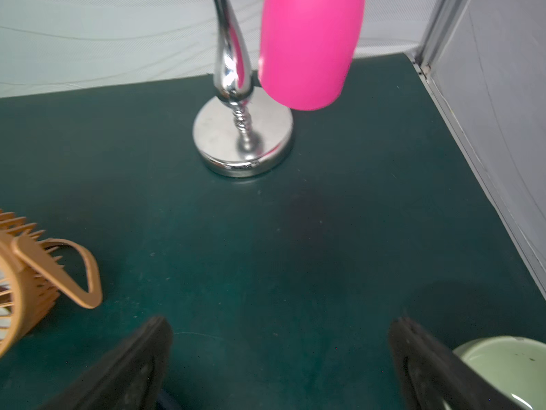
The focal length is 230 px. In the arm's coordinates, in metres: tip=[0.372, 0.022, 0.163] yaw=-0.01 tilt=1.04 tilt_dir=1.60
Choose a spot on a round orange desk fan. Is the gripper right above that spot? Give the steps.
Round orange desk fan: pixel (0, 275)
Spot straight below the gripper: (283, 347)
Error right in the picture ≈ -0.241 m
Error up in the picture ≈ 0.045 m
Picture right, in the arm's axes = (cos(yaw), sin(yaw)) = (cos(-0.01), sin(-0.01)) = (1.000, -0.010)
Picture up, in the arm's axes = (-sin(yaw), cos(yaw)) = (0.010, 1.000)
Move = error right × picture right + error up × picture up = -0.241 × (1.000, -0.010) + 0.045 × (0.010, 1.000) = (-0.241, 0.047) m
Target = tip + move = (0.372, 0.022) + (-0.241, 0.047) = (0.131, 0.069) m
Length of the move = √((-0.241)² + 0.047²) = 0.246 m
Lined up (within 0.02 m)? 0.246 ≥ 0.02, so no
